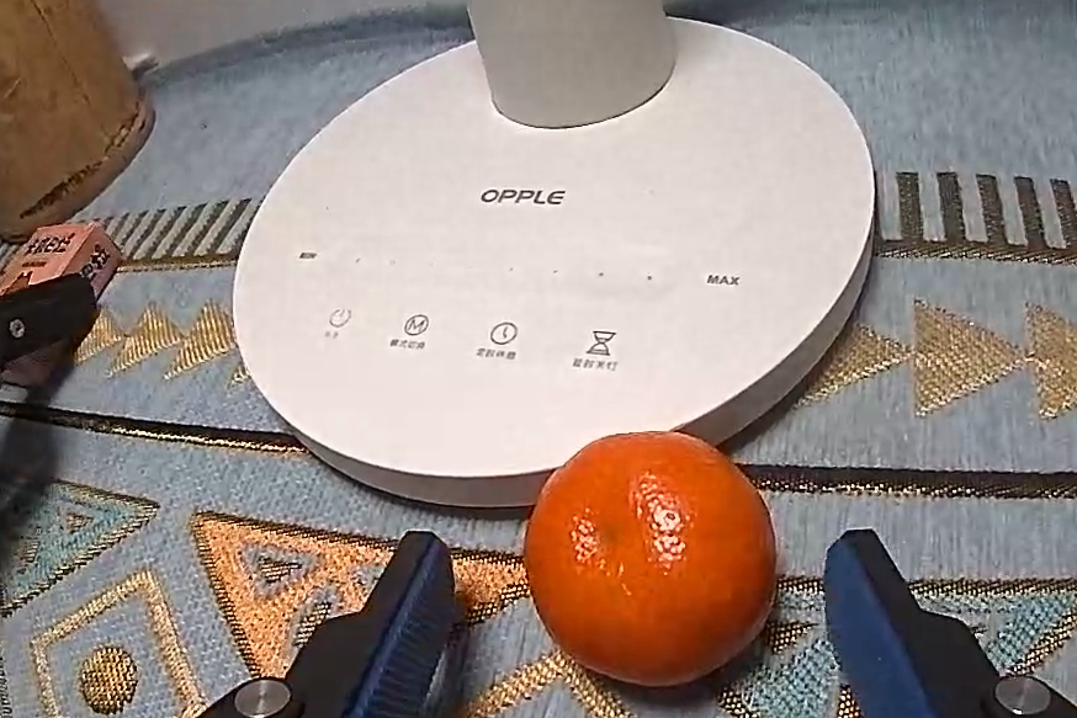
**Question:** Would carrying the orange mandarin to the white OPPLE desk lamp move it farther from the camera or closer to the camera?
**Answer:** farther

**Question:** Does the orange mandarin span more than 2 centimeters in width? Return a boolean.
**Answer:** true

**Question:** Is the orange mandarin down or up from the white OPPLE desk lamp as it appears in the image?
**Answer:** down

